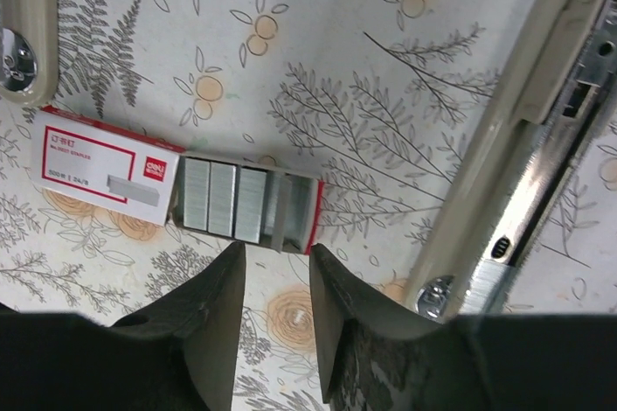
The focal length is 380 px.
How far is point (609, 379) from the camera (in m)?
0.03
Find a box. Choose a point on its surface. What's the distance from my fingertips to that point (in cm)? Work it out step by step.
Where the fingertips would meet: at (276, 252), depth ≈ 14.9 cm
Box: at (109, 166), depth ≈ 17.8 cm
Forward = object depth - fingertip depth = 17.8 - 14.9 = 2.9 cm
Right of the fingertips ≈ -7.9 cm
Down from the fingertips ≈ -3.7 cm
Total distance = sqrt(forward^2 + right^2 + down^2) = sqrt(2.9^2 + (-7.9)^2 + (-3.7)^2) = 9.2 cm
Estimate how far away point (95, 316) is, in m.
0.24
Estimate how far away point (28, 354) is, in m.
0.03
